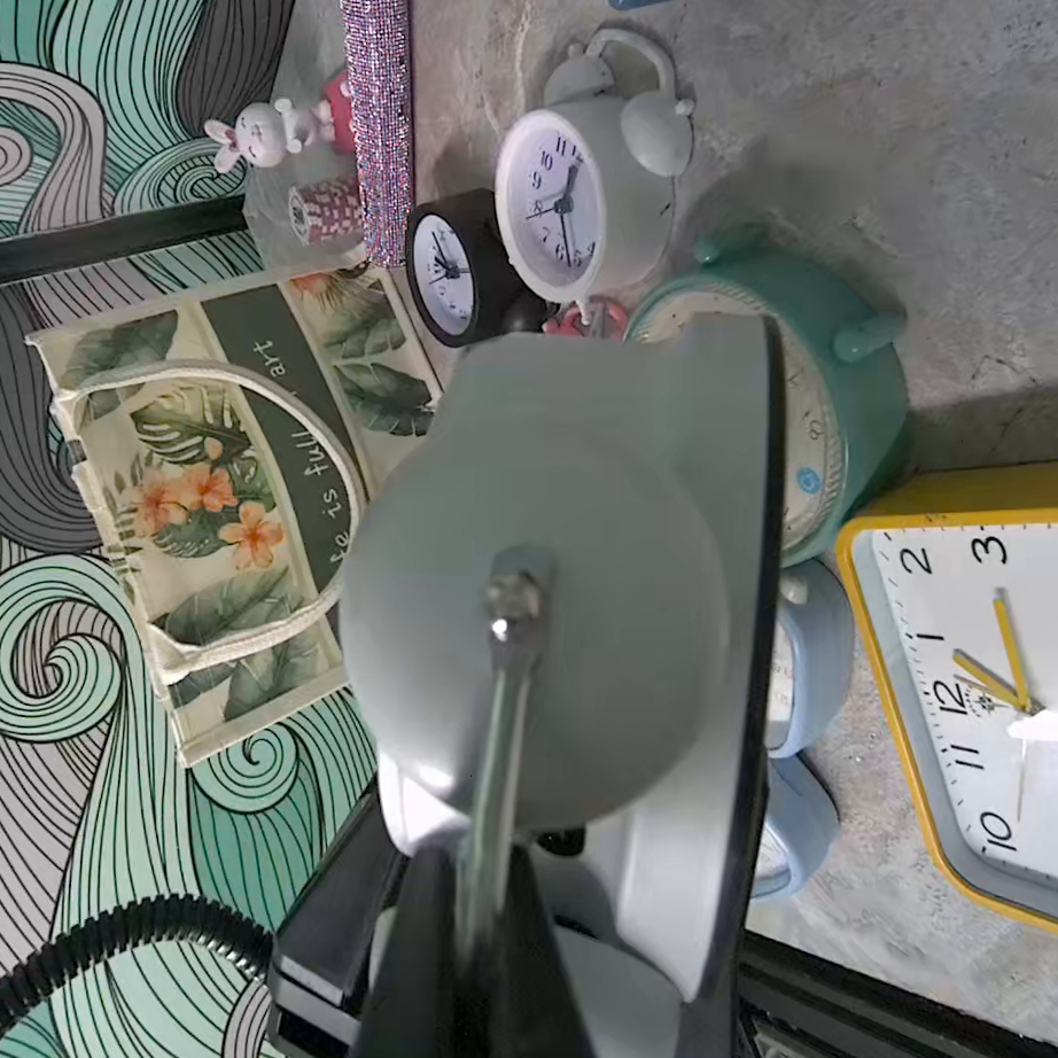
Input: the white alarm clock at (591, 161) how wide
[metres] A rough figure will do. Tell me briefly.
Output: Looks like 0.09 m.
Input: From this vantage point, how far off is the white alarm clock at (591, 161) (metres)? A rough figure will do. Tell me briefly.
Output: Looks like 0.35 m.
